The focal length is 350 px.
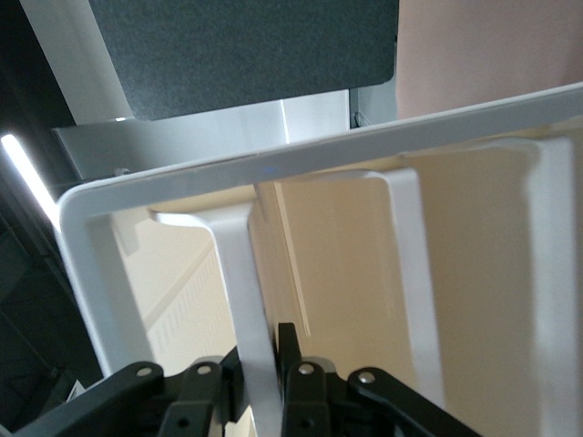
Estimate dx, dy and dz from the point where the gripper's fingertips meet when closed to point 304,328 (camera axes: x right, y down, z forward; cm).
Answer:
(1.8, 1.8, 10.4)

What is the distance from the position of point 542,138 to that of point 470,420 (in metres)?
0.174

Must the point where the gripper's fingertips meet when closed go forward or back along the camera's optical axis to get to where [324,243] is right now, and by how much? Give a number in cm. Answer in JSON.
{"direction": "forward", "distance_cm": 8.8}

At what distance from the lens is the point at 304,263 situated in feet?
0.847

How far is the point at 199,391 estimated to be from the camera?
102 mm

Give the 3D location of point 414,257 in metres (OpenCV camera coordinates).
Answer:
(0.050, 0.015, 0.148)

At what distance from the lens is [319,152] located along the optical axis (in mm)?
136

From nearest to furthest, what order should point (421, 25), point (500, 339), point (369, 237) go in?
point (500, 339), point (369, 237), point (421, 25)

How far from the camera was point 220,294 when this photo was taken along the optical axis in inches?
11.15

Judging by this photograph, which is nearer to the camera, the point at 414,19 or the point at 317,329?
the point at 317,329

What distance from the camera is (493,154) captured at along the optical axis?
16.4cm

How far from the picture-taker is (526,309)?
18.3 centimetres

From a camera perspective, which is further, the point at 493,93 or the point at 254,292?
the point at 493,93

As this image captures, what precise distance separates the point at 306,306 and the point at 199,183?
0.524ft

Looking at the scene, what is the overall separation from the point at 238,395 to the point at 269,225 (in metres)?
0.088

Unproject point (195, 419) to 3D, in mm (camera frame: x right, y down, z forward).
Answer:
(-24, 49, 87)

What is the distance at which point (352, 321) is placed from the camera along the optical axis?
269mm

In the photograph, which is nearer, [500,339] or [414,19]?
[500,339]

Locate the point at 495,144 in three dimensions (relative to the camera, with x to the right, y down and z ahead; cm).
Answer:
(8.7, -3.4, 15.2)

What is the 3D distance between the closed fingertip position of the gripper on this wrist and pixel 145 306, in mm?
69

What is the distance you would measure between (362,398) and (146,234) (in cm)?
13.5

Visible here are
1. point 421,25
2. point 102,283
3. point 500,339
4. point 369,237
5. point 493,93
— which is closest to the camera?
point 102,283

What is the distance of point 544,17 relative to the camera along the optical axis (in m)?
0.259

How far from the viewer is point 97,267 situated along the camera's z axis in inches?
5.79

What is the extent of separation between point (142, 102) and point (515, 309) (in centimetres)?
266.6

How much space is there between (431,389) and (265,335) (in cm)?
9.0

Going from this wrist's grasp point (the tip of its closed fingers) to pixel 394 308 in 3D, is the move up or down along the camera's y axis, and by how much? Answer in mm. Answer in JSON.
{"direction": "up", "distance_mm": 22}
